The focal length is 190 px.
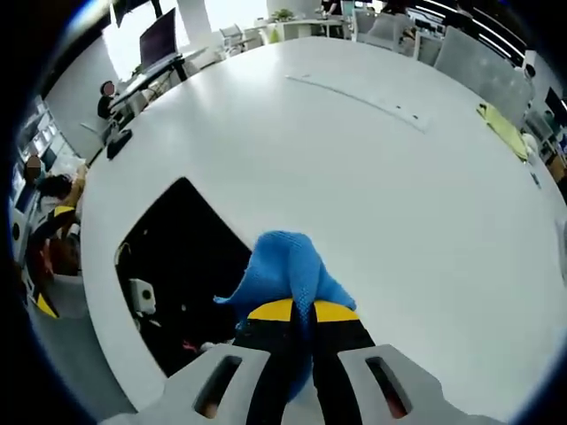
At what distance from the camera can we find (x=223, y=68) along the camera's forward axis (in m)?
0.44

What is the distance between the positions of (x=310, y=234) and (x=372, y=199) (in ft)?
0.23

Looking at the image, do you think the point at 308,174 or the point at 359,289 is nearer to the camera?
the point at 359,289

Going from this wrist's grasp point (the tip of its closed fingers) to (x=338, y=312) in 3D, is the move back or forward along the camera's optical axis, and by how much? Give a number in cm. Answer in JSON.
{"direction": "back", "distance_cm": 4.1}

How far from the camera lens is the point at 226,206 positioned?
0.18 m

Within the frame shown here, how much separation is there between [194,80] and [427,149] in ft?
2.25

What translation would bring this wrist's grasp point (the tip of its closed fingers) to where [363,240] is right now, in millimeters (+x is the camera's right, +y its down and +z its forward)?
(48, -35, 23)

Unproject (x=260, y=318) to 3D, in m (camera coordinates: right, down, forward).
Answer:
(-0.017, 0.051, 0.083)

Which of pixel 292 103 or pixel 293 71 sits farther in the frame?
pixel 293 71

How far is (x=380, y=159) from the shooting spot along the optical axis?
0.625ft

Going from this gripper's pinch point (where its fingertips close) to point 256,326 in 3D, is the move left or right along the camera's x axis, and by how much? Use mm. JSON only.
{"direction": "left", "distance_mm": 29}

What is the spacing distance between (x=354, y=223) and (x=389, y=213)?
37 millimetres

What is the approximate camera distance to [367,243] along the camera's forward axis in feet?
0.49

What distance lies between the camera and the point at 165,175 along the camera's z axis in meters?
0.22

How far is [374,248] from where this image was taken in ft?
0.48

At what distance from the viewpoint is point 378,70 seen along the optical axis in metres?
0.34

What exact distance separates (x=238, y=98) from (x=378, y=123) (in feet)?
0.83

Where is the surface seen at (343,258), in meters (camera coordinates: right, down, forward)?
(0.040, 0.034, 0.146)

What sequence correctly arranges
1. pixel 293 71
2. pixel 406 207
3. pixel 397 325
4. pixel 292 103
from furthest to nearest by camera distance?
1. pixel 293 71
2. pixel 292 103
3. pixel 406 207
4. pixel 397 325

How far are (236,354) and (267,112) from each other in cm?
29.3

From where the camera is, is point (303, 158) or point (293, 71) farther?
point (293, 71)

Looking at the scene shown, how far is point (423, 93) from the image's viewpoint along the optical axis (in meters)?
0.28

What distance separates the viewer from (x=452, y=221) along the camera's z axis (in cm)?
14.8

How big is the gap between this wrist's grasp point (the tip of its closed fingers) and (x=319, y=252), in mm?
35

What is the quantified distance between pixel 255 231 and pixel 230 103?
0.887ft

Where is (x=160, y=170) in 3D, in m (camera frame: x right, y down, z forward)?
(-0.202, -0.070, 0.224)

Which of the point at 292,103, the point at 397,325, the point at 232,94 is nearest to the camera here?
the point at 397,325
